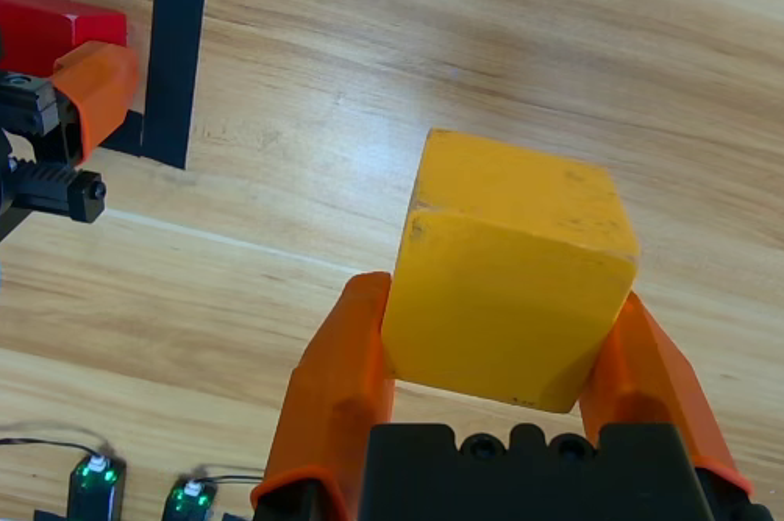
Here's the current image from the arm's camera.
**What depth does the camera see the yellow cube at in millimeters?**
110 mm.

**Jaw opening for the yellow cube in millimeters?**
The yellow cube: about 42 mm.

